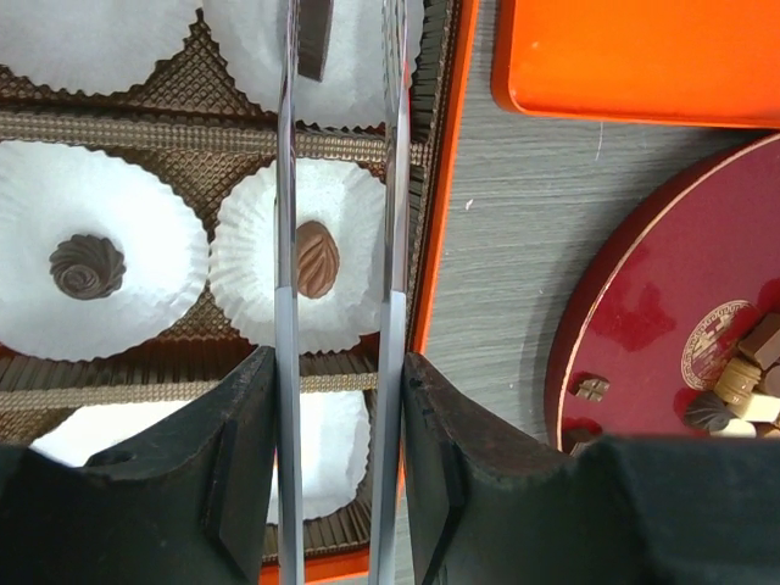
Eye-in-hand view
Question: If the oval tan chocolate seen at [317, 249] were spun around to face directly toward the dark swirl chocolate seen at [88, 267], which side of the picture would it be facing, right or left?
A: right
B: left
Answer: B

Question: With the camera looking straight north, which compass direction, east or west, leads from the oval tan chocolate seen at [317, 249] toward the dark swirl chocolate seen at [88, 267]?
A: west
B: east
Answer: A

